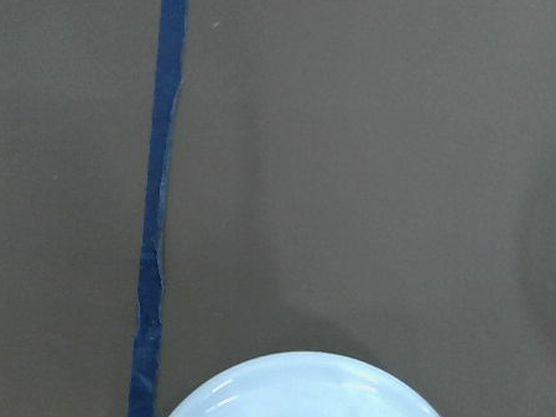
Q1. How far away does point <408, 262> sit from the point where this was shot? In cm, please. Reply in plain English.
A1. The distance between the lens and point <408, 262> is 20.1 cm.

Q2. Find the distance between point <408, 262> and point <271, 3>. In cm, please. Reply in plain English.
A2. The 3D distance between point <408, 262> and point <271, 3> comes to 10.4 cm.

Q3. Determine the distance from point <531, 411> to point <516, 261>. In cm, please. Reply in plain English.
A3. The direct distance between point <531, 411> and point <516, 261> works out to 5.2 cm.

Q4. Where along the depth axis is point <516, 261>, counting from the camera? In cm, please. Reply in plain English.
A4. Judging by eye, point <516, 261> is 20.1 cm from the camera.

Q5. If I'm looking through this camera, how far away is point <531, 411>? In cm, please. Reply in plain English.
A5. From where the picture was taken, point <531, 411> is about 19.8 cm away.

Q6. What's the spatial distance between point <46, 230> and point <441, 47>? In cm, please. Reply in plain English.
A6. The Euclidean distance from point <46, 230> to point <441, 47> measures 15.4 cm.

